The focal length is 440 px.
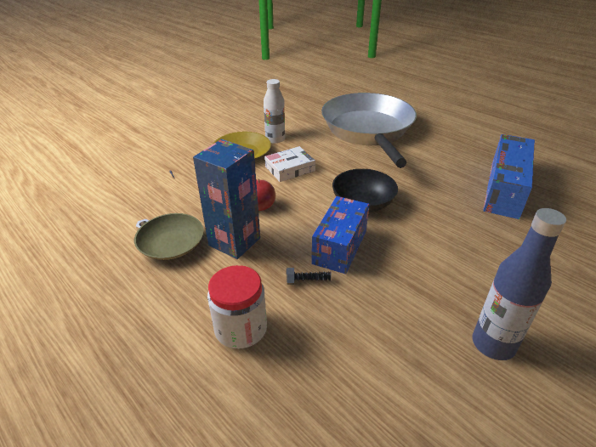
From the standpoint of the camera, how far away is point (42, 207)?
2.942 feet

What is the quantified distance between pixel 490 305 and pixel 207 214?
0.455m

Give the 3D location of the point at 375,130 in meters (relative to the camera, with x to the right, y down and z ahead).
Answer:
(0.199, -0.240, 1.138)

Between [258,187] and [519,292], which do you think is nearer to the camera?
[519,292]

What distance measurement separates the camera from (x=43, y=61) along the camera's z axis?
62.43 inches

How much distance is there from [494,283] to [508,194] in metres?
0.327

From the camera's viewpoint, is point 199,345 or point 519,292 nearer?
point 519,292

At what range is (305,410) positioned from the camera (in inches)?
22.24

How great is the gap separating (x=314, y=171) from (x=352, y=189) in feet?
0.376

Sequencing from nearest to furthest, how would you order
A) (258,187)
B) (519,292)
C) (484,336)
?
(519,292)
(484,336)
(258,187)

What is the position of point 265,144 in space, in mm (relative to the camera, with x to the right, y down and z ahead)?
(-79, -193, 1064)

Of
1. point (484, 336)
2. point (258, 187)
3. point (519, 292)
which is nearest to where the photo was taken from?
point (519, 292)

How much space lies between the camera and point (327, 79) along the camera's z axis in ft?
4.657

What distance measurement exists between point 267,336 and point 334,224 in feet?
0.719

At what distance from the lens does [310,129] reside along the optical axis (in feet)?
3.785

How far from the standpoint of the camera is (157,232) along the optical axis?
2.700 ft

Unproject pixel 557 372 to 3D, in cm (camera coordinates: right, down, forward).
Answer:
(34.8, 20.0, 60.9)

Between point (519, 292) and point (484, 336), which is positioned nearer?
point (519, 292)

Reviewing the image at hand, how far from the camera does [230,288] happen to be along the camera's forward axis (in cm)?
59.3

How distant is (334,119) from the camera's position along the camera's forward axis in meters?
1.189

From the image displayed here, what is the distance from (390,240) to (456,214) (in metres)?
0.161

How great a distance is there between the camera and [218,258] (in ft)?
2.556

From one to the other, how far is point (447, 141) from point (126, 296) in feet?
2.695
